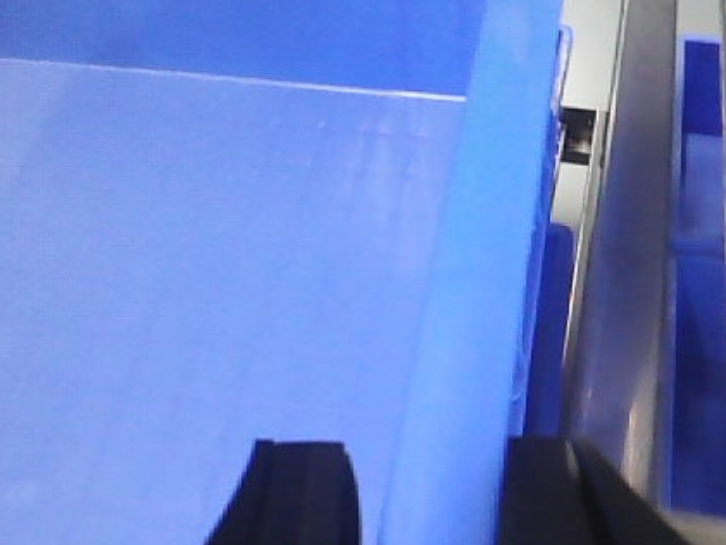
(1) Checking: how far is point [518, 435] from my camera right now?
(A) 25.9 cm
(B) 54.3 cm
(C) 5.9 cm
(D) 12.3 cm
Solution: D
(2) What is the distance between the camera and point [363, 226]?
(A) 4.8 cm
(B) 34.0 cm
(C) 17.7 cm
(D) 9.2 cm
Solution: B
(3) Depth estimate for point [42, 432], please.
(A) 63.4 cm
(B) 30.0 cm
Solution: B
